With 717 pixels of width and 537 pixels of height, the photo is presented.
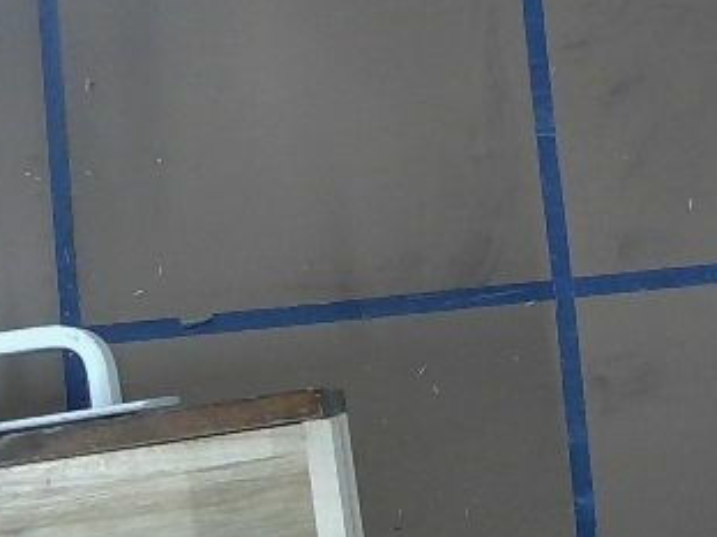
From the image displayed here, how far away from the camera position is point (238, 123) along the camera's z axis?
0.541 metres

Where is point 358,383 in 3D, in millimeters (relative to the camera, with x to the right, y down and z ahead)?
(0, 57, 526)

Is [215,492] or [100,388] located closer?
[215,492]

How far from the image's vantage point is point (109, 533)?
40.1 centimetres

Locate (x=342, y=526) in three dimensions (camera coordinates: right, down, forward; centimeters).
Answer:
(-0.5, 8.8, 36.3)

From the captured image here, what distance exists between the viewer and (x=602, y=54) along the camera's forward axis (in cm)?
53.1

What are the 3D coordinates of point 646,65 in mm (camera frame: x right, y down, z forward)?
(143, -101, 529)

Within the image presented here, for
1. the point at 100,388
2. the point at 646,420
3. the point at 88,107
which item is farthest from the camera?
the point at 88,107

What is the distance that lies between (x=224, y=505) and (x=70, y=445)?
2.40 inches

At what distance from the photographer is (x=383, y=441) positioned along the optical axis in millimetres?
523

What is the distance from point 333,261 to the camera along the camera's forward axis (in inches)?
20.96

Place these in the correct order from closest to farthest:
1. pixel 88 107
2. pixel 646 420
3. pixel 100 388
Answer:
pixel 100 388 < pixel 646 420 < pixel 88 107

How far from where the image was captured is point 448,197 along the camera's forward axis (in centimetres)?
53.1

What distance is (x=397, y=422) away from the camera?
1.717 ft

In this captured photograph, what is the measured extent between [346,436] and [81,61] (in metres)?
0.270

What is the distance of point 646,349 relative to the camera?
51.7cm

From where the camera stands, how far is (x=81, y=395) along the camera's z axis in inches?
21.13

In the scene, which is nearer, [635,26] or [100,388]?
[100,388]

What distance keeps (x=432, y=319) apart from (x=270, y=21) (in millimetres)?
170

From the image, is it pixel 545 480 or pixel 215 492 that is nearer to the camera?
pixel 215 492

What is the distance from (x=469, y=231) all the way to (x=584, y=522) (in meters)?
0.153

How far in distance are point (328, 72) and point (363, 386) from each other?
0.516 feet

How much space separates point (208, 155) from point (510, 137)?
15.1 centimetres
